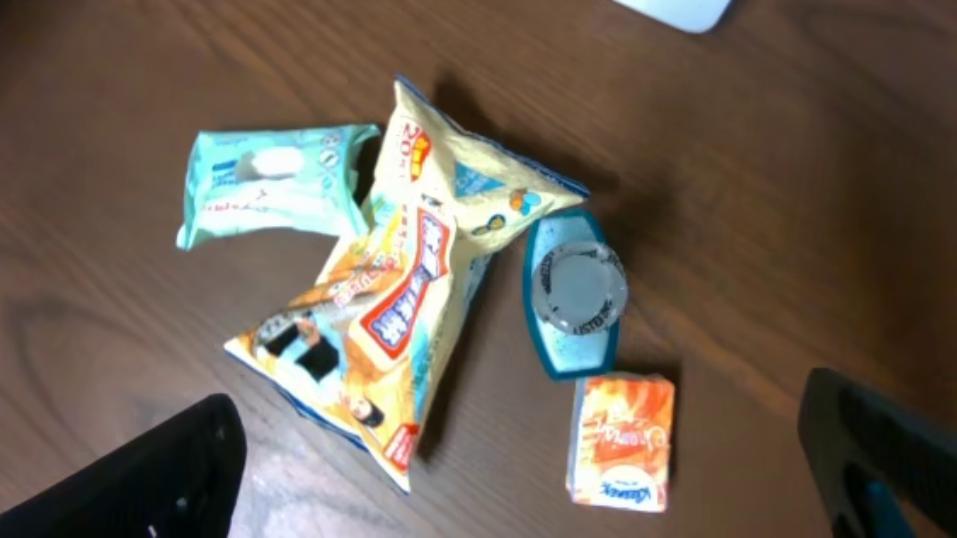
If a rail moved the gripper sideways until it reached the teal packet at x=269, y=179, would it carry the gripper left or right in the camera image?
Left.
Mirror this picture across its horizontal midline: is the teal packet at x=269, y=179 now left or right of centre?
Left.
